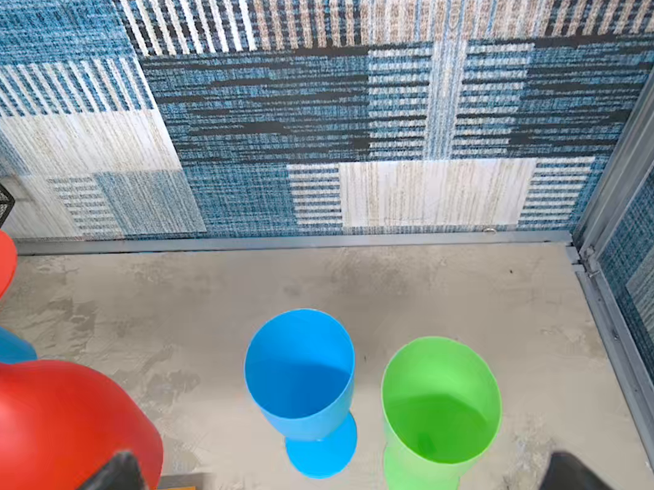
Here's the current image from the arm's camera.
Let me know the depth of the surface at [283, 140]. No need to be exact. 53 cm
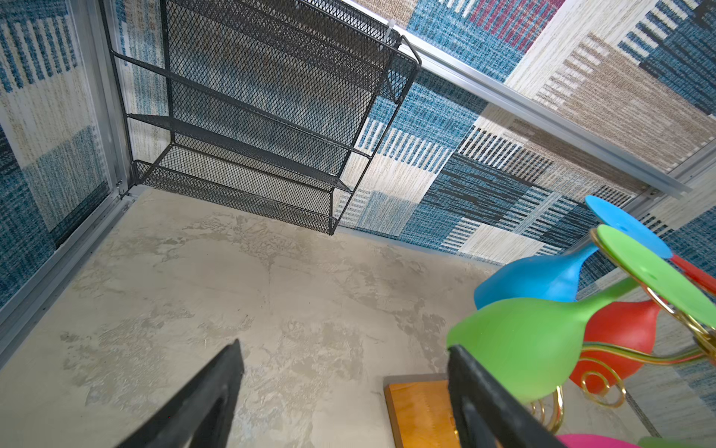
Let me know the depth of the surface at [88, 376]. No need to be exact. 28 cm
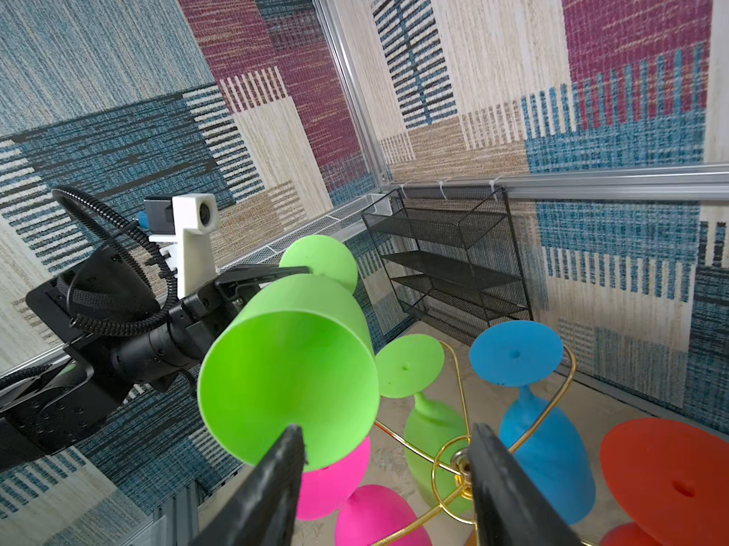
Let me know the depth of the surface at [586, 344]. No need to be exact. 58 cm
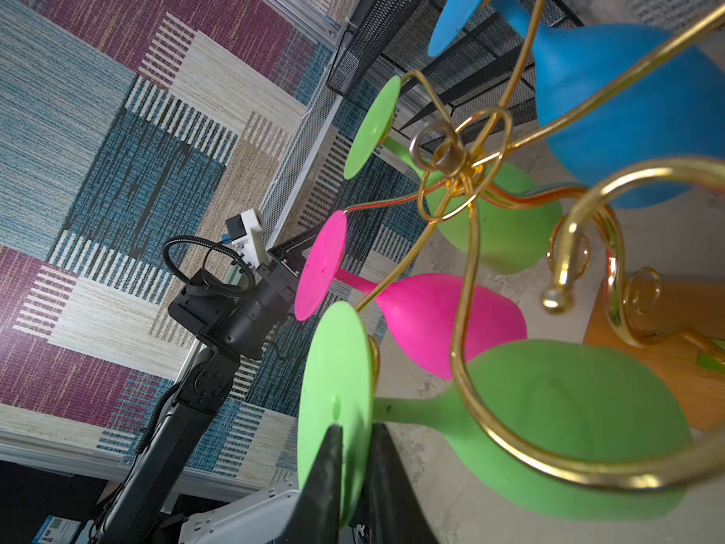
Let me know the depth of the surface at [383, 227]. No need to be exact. 84 cm
